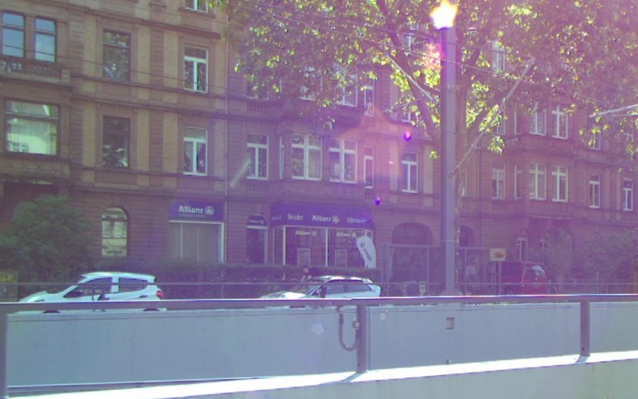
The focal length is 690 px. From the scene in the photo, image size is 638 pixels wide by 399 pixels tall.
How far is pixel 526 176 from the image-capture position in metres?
42.9

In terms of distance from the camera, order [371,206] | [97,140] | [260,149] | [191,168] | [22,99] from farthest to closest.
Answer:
[260,149], [371,206], [191,168], [97,140], [22,99]

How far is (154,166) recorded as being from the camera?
31.8 meters

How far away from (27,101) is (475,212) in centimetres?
2452

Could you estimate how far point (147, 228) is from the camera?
31450 mm

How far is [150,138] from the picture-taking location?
3193cm

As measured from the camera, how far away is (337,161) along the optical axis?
3513 cm

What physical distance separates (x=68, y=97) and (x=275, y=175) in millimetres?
9724

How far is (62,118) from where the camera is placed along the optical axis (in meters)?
28.9

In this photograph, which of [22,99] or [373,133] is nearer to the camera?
[22,99]

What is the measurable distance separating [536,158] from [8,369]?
36631 mm

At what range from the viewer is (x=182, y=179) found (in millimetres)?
32433

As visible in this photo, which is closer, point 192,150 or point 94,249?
point 94,249

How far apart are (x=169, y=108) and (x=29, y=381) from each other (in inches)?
916

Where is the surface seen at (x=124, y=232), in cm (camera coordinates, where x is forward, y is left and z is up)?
(3125, 864, -143)

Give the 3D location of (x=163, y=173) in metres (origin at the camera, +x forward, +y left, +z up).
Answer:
(32.10, 7.07, 1.08)

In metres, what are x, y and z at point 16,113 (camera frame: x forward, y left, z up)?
(28.29, 11.93, 3.22)

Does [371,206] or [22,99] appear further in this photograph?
[371,206]

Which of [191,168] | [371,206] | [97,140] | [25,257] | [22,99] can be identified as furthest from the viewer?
[371,206]

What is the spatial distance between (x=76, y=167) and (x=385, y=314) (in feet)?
67.1

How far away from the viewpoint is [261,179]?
1350 inches

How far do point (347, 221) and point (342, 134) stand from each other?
14.0 feet

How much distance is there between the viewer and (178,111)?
32.7m
